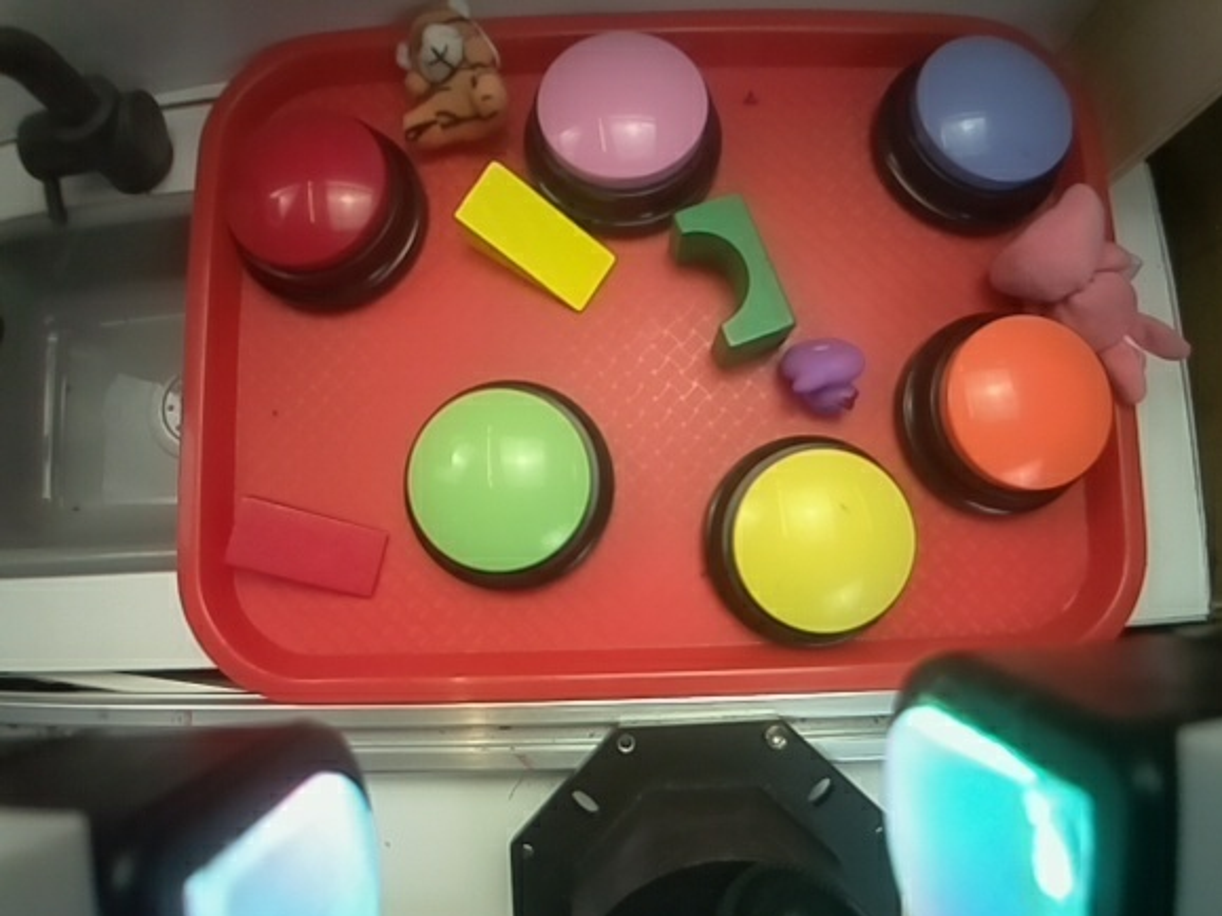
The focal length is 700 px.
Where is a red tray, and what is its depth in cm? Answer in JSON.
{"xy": [634, 621], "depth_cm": 29.0}
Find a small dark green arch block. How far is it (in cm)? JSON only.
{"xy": [737, 288], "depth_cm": 28.9}
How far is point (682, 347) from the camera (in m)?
0.30
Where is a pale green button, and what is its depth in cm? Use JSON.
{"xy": [503, 482], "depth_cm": 26.0}
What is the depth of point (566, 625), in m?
0.29
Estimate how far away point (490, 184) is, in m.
0.28
